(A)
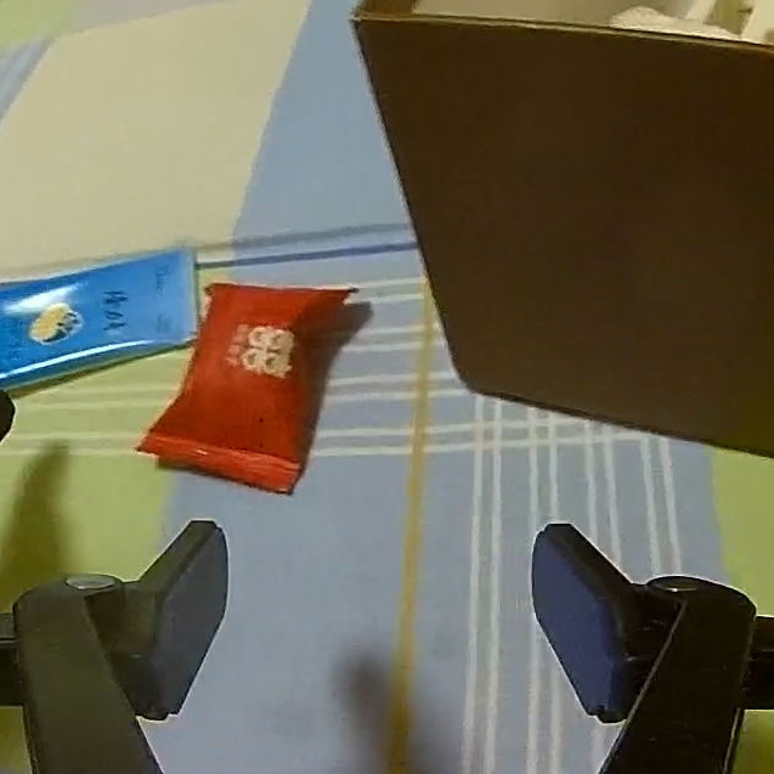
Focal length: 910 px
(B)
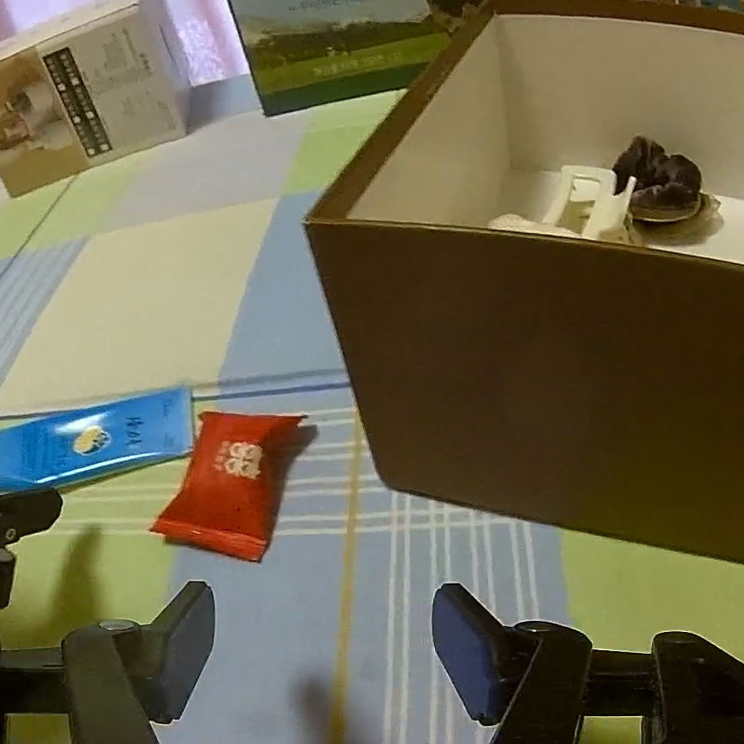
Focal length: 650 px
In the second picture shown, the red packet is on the left.
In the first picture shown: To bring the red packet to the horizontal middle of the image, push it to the right.
